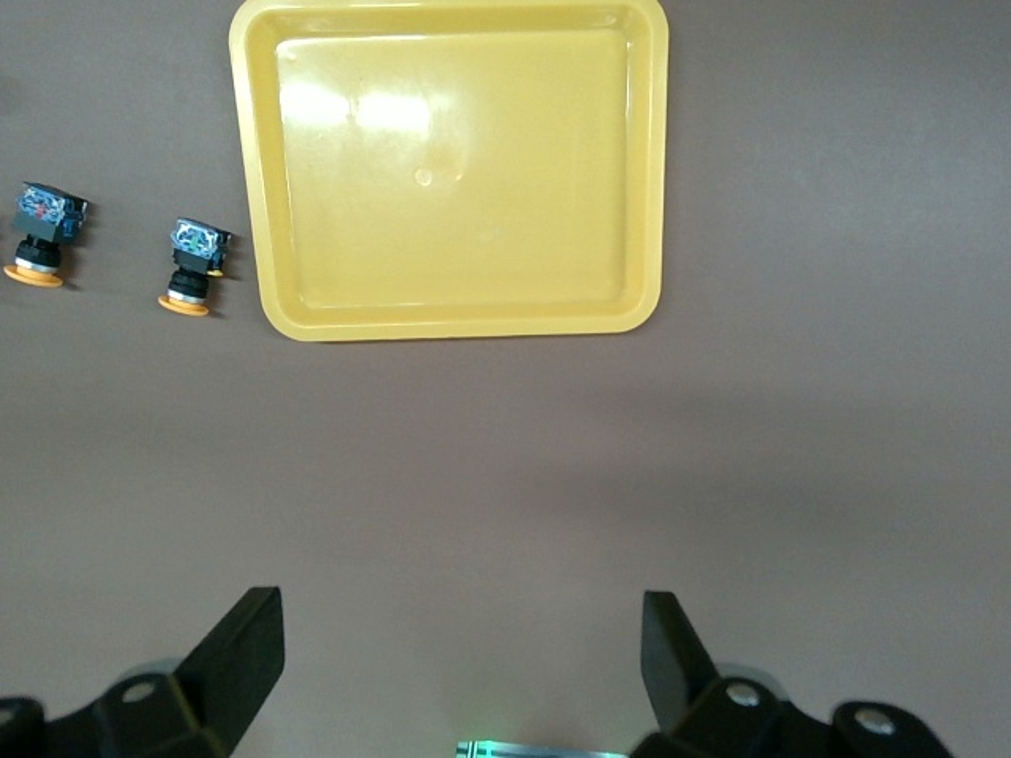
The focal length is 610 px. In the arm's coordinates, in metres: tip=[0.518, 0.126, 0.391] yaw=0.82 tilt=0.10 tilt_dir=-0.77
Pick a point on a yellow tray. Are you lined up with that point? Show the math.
Yellow tray: at (454, 157)
Where the gripper would land: (493, 351)
Gap right in the image ≈ -0.031 m
Gap up in the image ≈ 0.165 m
Image right, in the arm's axes = (cos(yaw), sin(yaw)) = (cos(0.82), sin(0.82)) = (0.682, 0.731)
Image up, in the arm's axes = (-sin(yaw), cos(yaw)) = (-0.731, 0.682)
Move = gap right · image right + gap up · image up = -0.031 · (0.682, 0.731) + 0.165 · (-0.731, 0.682) = (-0.142, 0.090) m
Goal = tip + move = (0.518, 0.126) + (-0.142, 0.090) = (0.376, 0.216) m
Length of the move = √((-0.142)² + 0.090²) = 0.168 m
Lined up (within 0.02 m)? 0.168 ≥ 0.02, so no
